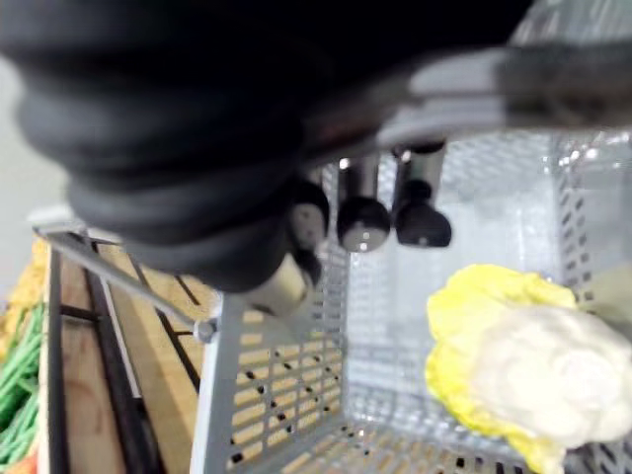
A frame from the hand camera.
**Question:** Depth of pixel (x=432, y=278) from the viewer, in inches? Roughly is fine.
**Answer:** 11

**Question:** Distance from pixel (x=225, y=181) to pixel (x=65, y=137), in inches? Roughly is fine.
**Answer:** 1

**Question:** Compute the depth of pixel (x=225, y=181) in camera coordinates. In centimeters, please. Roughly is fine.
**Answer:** 6

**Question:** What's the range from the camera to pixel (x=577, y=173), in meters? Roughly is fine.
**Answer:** 0.21

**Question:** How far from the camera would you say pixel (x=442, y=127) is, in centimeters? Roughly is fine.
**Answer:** 6

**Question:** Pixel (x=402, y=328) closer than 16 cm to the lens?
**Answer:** No

